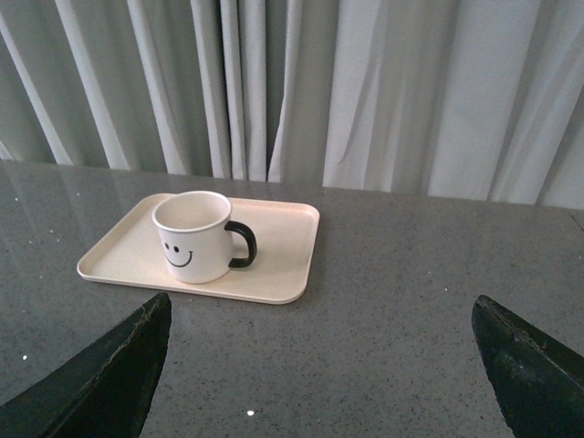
Query: What is the direct line distance between the spot at (126,286) and the spot at (461,313) (millimetres)?
Result: 409 millimetres
Query: Which is closer to the camera if you compare the spot at (521,321) and the spot at (554,227)?
Result: The spot at (521,321)
Query: I want to know how far the spot at (563,169) is from the camera. Measure in millimetres.
Result: 580 millimetres
Query: Give me the range from the camera to the spot at (123,342). Measure in millimetres.
Result: 76 millimetres
Query: Please determine how far apart the spot at (397,267) and the spot at (563,169) are. Measure in millimetres.
Result: 344 millimetres
Query: Is the spot at (397,267) or the spot at (461,313) the nearer one?
Result: The spot at (461,313)
Query: Find the depth of the spot at (126,286). Measure in millimetres.
Result: 461 millimetres
